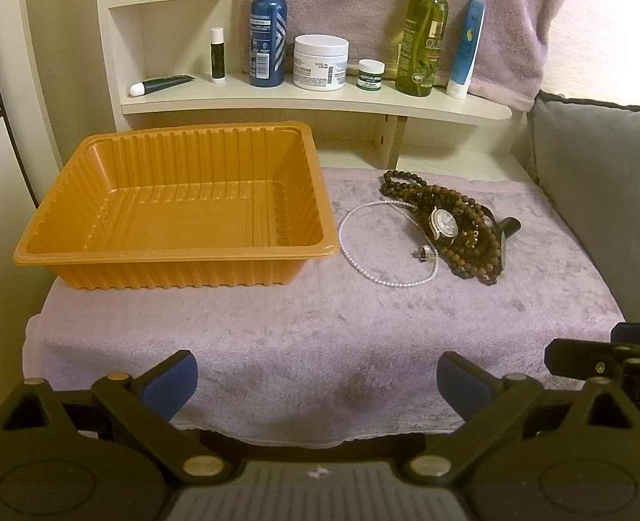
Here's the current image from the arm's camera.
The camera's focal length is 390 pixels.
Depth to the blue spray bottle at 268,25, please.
It's 36.7 centimetres away.
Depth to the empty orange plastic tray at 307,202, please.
It's 34.5 centimetres away.
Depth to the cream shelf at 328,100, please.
It's 40.9 centimetres away.
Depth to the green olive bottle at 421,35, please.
It's 38.5 centimetres away.
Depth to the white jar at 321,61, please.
It's 39.5 centimetres away.
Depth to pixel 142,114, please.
It's 42.3 centimetres away.
